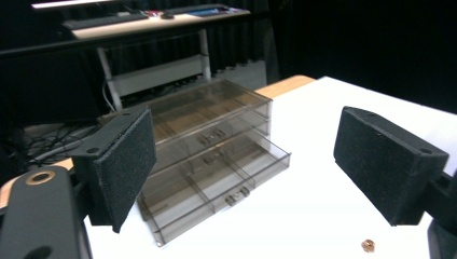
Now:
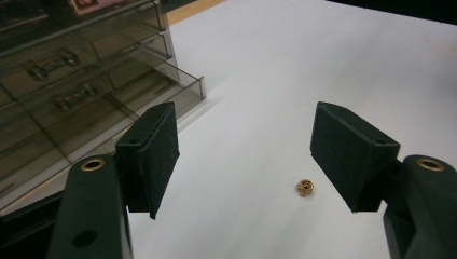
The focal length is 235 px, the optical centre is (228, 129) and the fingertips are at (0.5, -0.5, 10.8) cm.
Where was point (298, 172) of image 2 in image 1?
[363, 233]
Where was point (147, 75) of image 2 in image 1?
[250, 145]
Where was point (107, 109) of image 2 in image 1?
[223, 165]
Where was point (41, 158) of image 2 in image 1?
[182, 191]
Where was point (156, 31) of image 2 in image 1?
[264, 119]
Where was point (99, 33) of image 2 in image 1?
[235, 120]
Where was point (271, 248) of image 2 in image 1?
out of view
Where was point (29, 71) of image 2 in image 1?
[200, 140]
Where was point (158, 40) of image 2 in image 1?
[264, 124]
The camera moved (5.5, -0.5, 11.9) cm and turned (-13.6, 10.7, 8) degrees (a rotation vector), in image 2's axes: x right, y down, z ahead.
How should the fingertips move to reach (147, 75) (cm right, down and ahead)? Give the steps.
In image 1: (250, 145)
Lens distortion: small
Corrected for the turn = (250, 145) rotated by (13.6, -10.7, -8) degrees = (204, 89)
Disparity in x = 204 − 147 = 57 px
Pixels from centre = 204 − 228 = -24 px
Depth = (focal length × move right − pixels from centre × move ahead) ÷ disparity = (235 × 5.5 − (-24) × 11.9) ÷ 57 = (1292.5 − (-285.6)) ÷ 57 = 1578.1 ÷ 57 = 27.7 cm
Right of the camera ≈ -9.7 cm
Down from the camera ≈ -6.5 cm
From the fingertips = (right, down, depth) − fingertips = (-9.7, -6.5, 27.7) − (0.5, -0.5, 10.8) = (-10.2, -6.0, 16.9) cm
Would the fingertips close on that exact spot? no
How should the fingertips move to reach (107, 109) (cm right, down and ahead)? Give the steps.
In image 1: (223, 165)
Lens distortion: small
Corrected for the turn = (223, 165) rotated by (13.6, -10.7, -8) degrees = (180, 113)
Disparity in x = 180 − 107 = 73 px
Pixels from centre = 180 − 228 = -48 px
Depth = (focal length × move right − pixels from centre × move ahead) ÷ disparity = (235 × 5.5 − (-48) × 11.9) ÷ 73 = (1292.5 − (-571.2)) ÷ 73 = 1863.7 ÷ 73 = 25.5 cm
Right of the camera ≈ -13.3 cm
Down from the camera ≈ -2.2 cm
From the fingertips = (right, down, depth) − fingertips = (-13.3, -2.2, 25.5) − (0.5, -0.5, 10.8) = (-13.8, -1.7, 14.7) cm
Would the fingertips close on that exact spot? no
